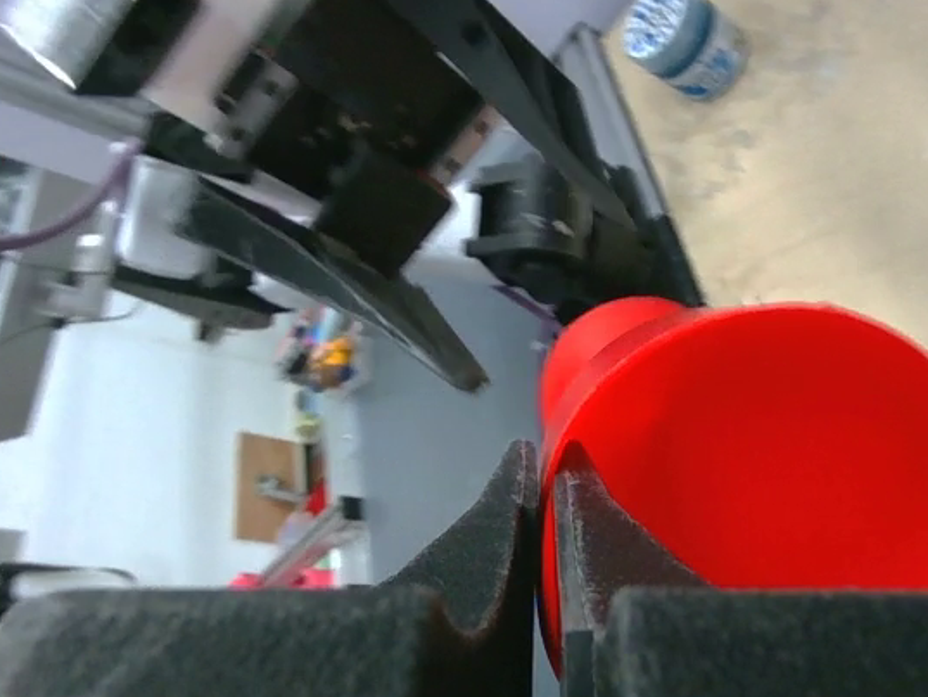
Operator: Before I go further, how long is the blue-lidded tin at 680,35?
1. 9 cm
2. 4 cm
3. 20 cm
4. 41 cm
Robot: 1
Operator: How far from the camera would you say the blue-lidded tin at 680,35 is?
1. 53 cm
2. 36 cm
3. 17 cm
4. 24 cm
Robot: 1
